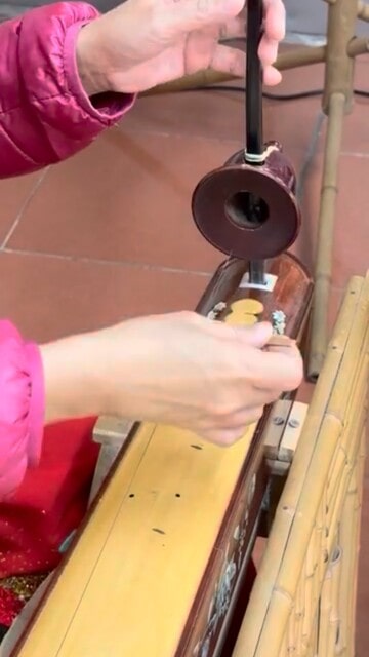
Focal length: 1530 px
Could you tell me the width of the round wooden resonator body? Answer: 0.08 meters
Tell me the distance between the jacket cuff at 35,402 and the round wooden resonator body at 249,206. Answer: 0.23 meters
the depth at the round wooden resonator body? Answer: 1.12 meters
